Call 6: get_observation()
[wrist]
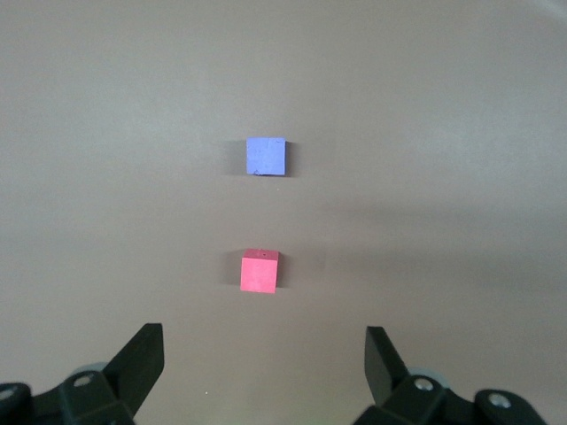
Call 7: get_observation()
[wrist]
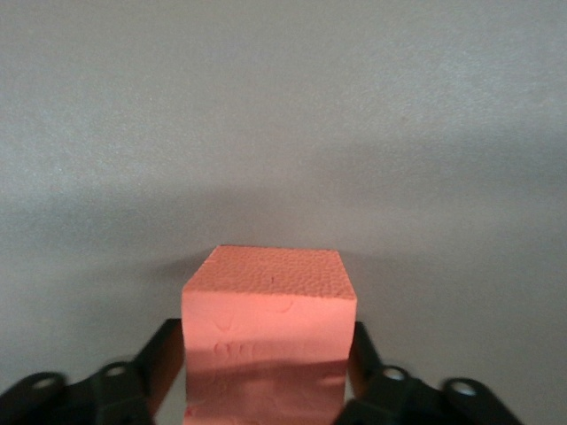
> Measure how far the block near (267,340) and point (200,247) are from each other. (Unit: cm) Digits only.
6.8
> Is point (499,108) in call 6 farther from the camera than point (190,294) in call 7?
Yes.
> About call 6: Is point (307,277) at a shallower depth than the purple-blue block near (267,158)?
No.
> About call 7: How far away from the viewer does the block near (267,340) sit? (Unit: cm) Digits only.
11.6
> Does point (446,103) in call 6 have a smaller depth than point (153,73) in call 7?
No.
